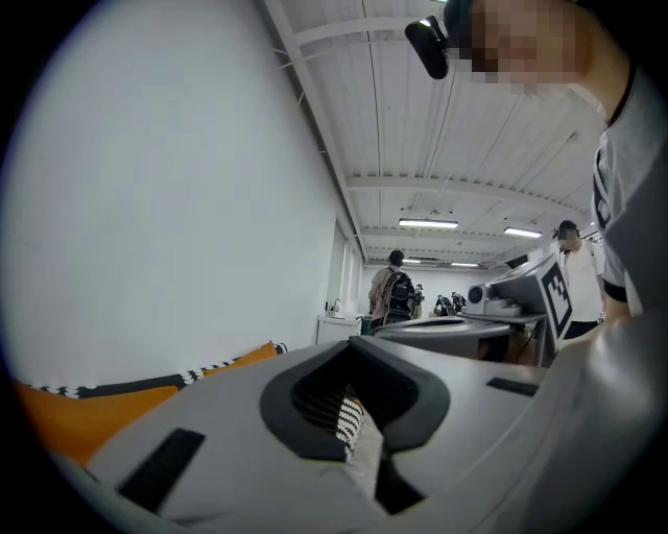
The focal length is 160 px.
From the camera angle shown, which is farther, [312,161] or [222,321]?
[312,161]

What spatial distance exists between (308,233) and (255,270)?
0.882m

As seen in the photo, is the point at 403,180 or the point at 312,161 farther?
the point at 403,180

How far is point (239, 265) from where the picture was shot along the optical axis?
88.3 centimetres

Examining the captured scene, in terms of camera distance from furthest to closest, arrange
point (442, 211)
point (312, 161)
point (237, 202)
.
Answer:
point (442, 211), point (312, 161), point (237, 202)

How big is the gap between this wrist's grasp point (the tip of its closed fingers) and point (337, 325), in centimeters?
208.7

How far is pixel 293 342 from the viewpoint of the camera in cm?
155.8

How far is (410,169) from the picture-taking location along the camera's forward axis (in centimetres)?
208.0

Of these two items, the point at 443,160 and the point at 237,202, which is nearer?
the point at 237,202

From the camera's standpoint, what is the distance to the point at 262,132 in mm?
850

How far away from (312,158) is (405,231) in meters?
2.897

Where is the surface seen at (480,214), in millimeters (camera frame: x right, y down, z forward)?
(3005, -1079, 2597)

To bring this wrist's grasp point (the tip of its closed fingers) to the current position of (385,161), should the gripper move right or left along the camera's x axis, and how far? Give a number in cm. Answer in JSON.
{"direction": "right", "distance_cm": 66.7}

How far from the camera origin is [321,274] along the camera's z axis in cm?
227.0

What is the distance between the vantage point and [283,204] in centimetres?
125.4

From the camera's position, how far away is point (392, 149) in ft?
5.845

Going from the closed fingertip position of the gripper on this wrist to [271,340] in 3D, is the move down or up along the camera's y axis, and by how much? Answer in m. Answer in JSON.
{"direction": "down", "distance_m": 0.591}

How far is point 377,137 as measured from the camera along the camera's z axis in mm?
1616

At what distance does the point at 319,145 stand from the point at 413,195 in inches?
73.38

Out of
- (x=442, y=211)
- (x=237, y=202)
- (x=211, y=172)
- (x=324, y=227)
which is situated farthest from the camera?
(x=442, y=211)

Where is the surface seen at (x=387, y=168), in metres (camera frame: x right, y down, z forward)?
(0.739, -1.486, 2.141)

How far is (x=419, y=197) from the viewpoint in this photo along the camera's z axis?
2.618 metres

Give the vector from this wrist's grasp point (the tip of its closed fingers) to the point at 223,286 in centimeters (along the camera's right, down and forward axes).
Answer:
(-66.5, 6.9, 66.1)

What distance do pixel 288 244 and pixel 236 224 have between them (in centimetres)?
59.3

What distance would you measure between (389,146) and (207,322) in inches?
100.91

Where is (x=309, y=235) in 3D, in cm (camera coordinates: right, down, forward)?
(-35.2, -34.7, 180.0)

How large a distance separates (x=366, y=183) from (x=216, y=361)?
9.131 feet
